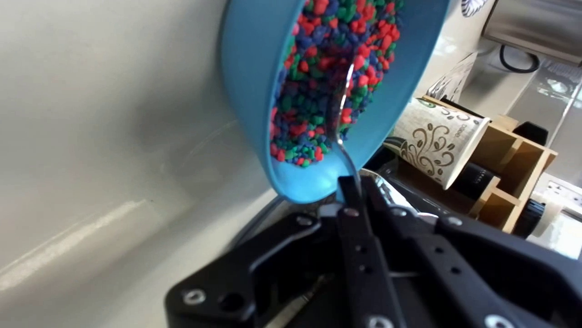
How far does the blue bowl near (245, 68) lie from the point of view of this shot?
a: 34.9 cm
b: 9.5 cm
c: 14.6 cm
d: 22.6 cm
c
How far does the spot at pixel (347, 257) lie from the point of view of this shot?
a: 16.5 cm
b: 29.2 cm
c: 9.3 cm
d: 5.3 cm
c
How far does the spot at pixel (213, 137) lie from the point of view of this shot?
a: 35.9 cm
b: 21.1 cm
b
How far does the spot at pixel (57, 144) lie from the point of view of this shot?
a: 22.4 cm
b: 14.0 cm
b
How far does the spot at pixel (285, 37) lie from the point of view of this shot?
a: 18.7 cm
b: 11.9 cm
b
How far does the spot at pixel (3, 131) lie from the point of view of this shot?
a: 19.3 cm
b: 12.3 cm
b
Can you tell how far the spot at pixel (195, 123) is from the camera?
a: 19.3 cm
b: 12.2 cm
a
